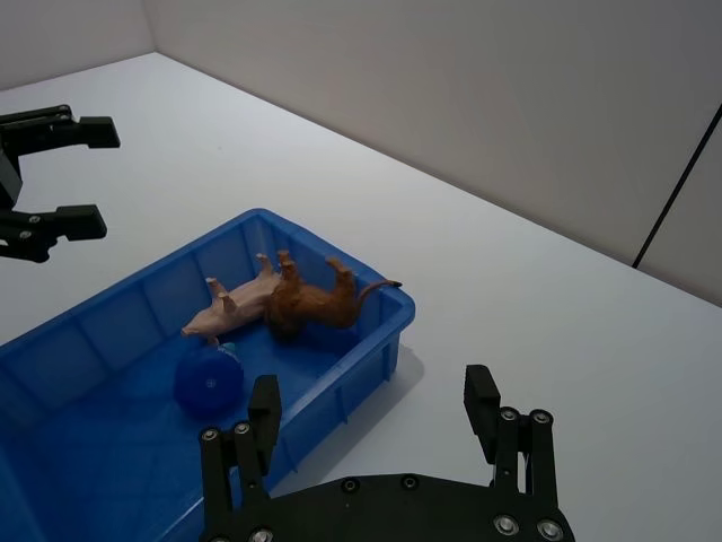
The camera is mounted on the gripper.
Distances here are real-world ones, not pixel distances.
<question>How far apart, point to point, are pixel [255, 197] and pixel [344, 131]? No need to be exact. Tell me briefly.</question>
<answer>Around 0.18 m, point to point.</answer>
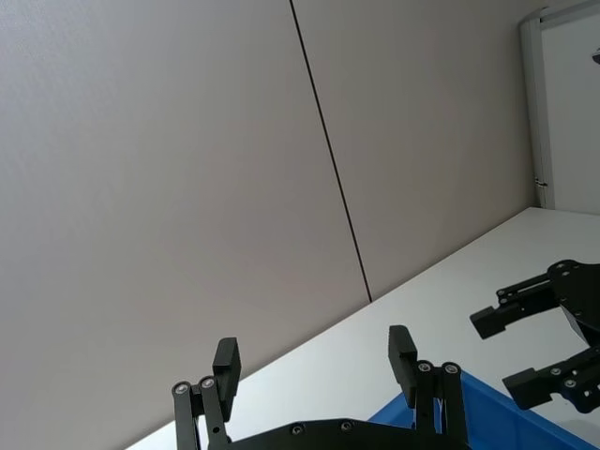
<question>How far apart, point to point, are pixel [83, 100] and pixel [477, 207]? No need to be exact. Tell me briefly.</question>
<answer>Around 0.64 m, point to point.</answer>
